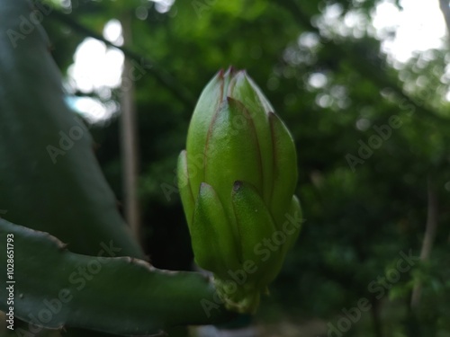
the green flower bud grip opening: 0.026 metres
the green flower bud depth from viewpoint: 0.155 metres
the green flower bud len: 0.054 metres
